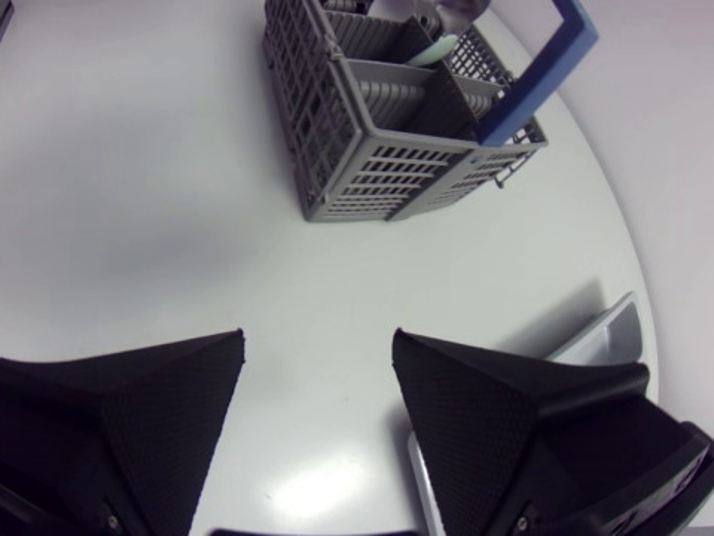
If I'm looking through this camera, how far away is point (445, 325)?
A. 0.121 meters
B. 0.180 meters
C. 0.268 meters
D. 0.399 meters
C. 0.268 meters

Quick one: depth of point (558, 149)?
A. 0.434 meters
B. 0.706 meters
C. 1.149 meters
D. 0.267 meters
A. 0.434 meters

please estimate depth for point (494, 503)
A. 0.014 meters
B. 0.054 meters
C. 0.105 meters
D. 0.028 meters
B. 0.054 meters

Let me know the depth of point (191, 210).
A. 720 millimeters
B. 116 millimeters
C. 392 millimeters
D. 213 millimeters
D. 213 millimeters

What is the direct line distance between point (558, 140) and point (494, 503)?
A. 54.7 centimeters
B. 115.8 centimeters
A. 54.7 centimeters

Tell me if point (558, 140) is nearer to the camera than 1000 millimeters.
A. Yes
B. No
A. Yes

